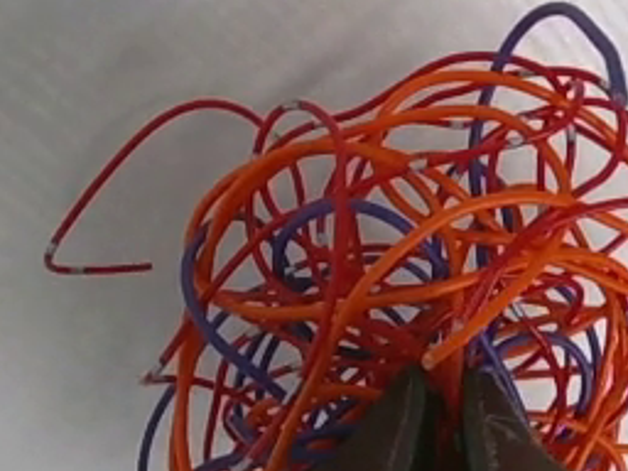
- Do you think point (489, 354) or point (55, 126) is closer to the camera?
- point (489, 354)
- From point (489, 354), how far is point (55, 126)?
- 93 millimeters
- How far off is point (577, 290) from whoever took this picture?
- 163 millimeters
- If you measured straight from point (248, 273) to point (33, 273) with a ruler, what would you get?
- 44 millimeters
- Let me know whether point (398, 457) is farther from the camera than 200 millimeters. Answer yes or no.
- no
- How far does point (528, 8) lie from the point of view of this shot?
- 184 millimeters
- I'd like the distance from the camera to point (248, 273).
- 195 millimeters
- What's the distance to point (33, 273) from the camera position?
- 201 millimeters
